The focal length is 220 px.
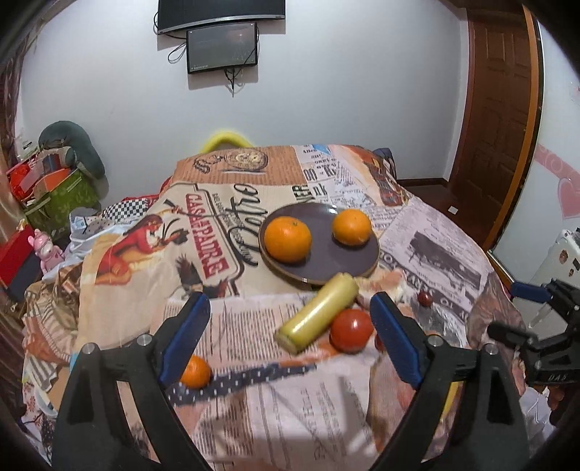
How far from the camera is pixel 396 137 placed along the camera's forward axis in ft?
4.999

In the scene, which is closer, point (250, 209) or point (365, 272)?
point (365, 272)

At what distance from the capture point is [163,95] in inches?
37.79

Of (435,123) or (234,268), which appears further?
(435,123)

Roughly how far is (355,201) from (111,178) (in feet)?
5.065

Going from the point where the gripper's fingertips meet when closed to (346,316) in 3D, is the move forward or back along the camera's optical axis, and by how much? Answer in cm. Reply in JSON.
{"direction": "forward", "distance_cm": 9.2}

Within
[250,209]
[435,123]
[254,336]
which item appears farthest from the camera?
[435,123]

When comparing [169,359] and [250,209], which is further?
[250,209]

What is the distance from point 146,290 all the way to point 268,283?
0.182m

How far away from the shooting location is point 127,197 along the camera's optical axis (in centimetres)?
72.1

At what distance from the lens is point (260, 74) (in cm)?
105.2

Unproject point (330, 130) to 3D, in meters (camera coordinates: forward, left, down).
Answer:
(1.383, -0.269, -0.702)

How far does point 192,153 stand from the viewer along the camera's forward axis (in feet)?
4.066

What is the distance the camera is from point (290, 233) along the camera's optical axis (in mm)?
297

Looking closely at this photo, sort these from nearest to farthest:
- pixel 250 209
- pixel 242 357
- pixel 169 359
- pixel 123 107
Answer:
pixel 169 359 → pixel 242 357 → pixel 250 209 → pixel 123 107

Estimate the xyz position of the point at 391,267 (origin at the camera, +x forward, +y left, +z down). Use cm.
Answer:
(32.7, -16.0, 5.3)

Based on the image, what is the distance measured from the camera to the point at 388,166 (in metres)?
0.719

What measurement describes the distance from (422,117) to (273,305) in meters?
1.945

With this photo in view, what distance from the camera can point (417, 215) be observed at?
43.5cm

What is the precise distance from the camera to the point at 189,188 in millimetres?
474

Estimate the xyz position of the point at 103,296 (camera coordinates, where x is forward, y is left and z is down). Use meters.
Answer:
(0.240, 0.285, 0.095)

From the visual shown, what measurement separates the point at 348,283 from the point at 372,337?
0.074 meters

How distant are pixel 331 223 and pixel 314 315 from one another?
8.14 inches

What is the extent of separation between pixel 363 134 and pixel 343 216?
138.2 cm

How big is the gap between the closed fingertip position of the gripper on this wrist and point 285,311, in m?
0.146

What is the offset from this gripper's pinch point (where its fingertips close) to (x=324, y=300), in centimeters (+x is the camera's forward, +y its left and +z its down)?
(10.6, -3.8, 3.8)

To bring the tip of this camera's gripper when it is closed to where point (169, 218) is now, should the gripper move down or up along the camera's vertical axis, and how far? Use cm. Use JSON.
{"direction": "up", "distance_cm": 6.5}
